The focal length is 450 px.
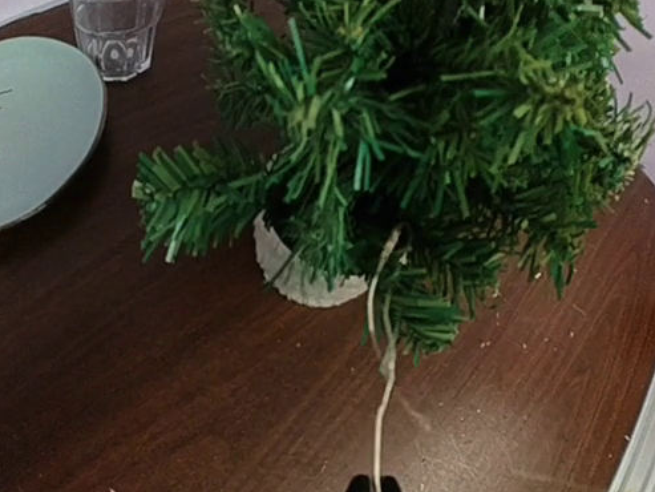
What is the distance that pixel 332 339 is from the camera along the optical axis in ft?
0.967

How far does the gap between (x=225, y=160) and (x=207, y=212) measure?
0.072 feet

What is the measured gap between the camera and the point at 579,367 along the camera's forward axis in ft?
1.136

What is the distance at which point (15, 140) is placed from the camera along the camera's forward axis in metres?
0.279

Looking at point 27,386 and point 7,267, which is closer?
point 27,386

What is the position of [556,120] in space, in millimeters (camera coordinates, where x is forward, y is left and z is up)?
(97, -55, 31)

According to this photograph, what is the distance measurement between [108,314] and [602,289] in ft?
1.472

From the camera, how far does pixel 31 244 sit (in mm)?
260

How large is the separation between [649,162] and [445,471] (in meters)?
0.632

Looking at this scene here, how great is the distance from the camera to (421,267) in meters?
0.168

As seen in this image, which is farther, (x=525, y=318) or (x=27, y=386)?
(x=525, y=318)

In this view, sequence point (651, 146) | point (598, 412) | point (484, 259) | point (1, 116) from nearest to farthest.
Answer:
point (484, 259), point (1, 116), point (598, 412), point (651, 146)

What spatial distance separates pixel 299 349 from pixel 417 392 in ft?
0.288

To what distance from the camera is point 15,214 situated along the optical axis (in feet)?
0.807

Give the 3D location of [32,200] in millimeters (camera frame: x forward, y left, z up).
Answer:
(256, 198, 32)

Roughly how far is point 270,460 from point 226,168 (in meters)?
0.176

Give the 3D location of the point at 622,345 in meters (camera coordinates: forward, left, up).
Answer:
(0.377, -0.298, -0.099)

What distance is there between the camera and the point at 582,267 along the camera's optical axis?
16.05 inches

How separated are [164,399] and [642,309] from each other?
48.2 centimetres

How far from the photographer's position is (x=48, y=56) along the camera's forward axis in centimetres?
30.9

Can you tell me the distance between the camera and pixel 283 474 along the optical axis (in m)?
0.244

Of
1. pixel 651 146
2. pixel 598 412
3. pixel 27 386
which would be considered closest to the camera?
pixel 27 386
